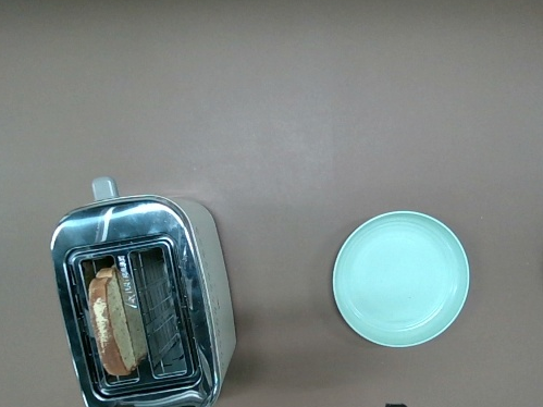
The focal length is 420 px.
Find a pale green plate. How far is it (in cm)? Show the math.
Location: (402, 264)
Endpoints: (333, 279), (468, 279)
Span in pixels = 468 - 333 = 135 px
True span ≈ 19.6 cm
Depth = focal length · true span / span in pixels = 420 · 19.6 / 135 = 61.0 cm
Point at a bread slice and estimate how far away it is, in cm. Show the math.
Location: (122, 342)
Endpoints: (101, 269), (130, 373)
Span in pixels = √((130 - 101)² + (373 - 269)²) = 108 px
True span ≈ 10.9 cm
Depth = focal length · true span / span in pixels = 420 · 10.9 / 108 = 42.4 cm
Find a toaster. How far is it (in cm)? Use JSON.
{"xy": [160, 241], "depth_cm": 43.3}
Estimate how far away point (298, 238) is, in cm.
61.9
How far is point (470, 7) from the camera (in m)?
0.588
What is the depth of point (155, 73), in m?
0.590
